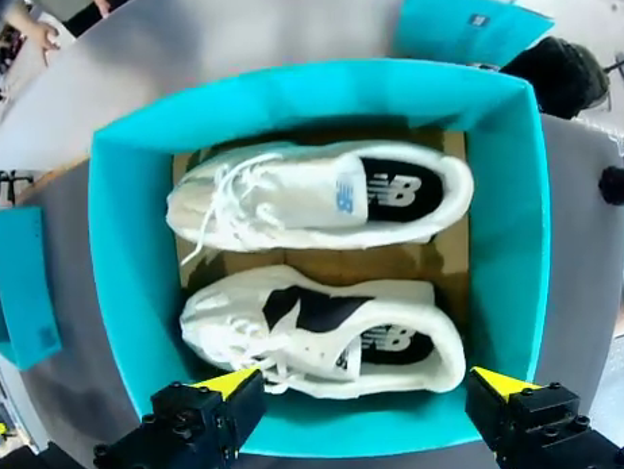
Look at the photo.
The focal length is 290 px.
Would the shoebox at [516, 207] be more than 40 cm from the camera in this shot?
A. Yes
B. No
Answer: B
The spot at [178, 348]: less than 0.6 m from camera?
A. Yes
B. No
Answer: A
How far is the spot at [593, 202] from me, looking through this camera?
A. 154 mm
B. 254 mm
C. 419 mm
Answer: B
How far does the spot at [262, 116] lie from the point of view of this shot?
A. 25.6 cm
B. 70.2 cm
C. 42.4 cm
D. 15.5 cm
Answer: A
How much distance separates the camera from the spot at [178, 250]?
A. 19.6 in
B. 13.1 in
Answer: B
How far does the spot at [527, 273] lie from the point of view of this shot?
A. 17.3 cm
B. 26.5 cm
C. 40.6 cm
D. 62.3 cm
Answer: A
